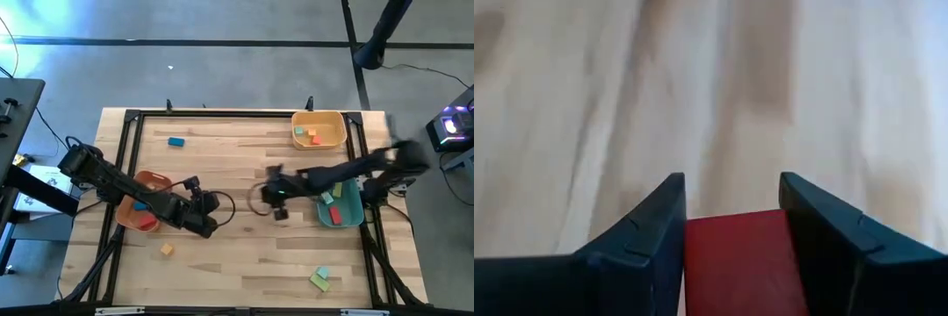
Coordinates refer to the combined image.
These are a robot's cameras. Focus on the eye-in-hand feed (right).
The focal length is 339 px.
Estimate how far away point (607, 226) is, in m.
0.142
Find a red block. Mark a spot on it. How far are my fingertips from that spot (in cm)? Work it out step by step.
Where the fingertips would meet: at (738, 188), depth ~ 10.9 cm
Red block: at (733, 260), depth ~ 7.9 cm
Ahead = object depth - fingertip depth = 7.9 - 10.9 = -3.0 cm
Right of the fingertips ~ -0.4 cm
Down from the fingertips ~ 1.2 cm
Total distance = sqrt(ahead**2 + right**2 + down**2) = sqrt((-3.0)**2 + (-0.4)**2 + 1.2**2) = 3.3 cm
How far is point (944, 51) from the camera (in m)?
0.209
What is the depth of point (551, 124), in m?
0.147
